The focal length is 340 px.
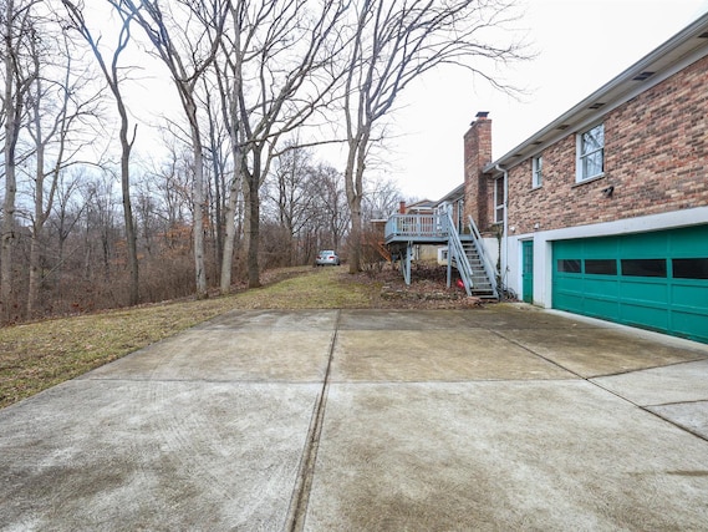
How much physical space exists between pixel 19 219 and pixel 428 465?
22.0 meters

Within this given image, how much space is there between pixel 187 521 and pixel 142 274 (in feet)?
57.7

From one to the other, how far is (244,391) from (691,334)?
7.00 meters

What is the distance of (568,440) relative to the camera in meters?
2.52

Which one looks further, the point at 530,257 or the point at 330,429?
the point at 530,257

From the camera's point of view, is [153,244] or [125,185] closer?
[125,185]

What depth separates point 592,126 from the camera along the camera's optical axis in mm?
8136

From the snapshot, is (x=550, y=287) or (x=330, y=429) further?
(x=550, y=287)

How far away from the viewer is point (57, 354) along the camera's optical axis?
4825 millimetres

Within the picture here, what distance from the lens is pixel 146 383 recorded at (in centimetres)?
366

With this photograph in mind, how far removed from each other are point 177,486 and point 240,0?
13600mm

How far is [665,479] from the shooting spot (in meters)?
2.09

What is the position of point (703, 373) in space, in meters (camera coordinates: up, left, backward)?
(-1.25, -4.07, -4.06)

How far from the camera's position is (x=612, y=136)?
7.39 metres

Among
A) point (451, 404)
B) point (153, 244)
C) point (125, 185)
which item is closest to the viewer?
point (451, 404)

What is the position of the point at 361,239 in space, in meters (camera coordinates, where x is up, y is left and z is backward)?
(1.31, -0.34, -17.17)

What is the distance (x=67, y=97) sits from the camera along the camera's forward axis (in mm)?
14789

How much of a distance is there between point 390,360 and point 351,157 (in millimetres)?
13830

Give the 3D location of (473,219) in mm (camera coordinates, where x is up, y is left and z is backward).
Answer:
(1764, -4558, -13180)

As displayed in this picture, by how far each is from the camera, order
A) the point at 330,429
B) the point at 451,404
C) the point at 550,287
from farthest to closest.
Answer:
the point at 550,287 → the point at 451,404 → the point at 330,429

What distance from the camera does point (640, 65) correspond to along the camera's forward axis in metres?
6.11

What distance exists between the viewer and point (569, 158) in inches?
348

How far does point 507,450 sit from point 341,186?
3508cm
